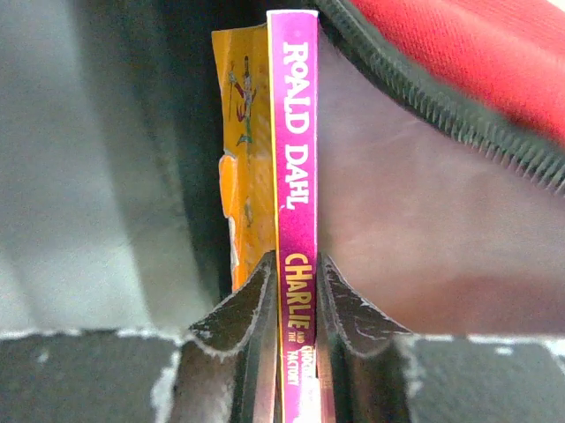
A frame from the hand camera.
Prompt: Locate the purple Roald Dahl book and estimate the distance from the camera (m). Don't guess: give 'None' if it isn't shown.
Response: column 293, row 133, 0.104 metres

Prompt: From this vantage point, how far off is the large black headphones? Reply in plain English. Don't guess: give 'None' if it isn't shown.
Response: None

